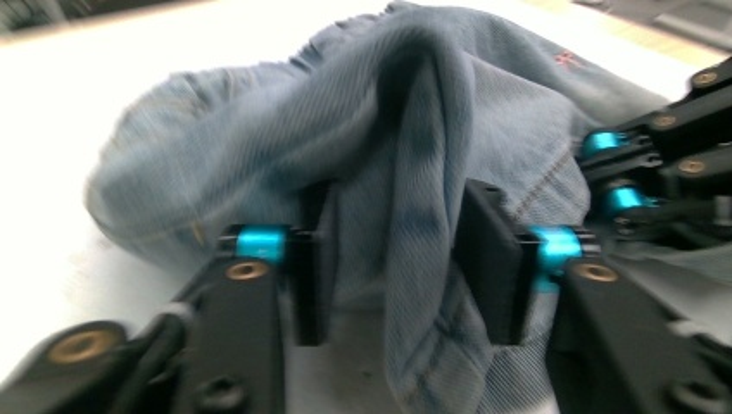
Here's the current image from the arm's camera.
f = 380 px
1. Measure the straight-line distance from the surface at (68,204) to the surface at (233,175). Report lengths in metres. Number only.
0.13
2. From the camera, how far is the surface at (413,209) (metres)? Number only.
0.09
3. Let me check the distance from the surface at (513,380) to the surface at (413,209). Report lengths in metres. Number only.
0.05
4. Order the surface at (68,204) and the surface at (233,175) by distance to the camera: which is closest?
surface at (233,175)
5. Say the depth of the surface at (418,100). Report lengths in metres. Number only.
0.09
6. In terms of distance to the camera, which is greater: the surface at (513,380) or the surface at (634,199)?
surface at (634,199)
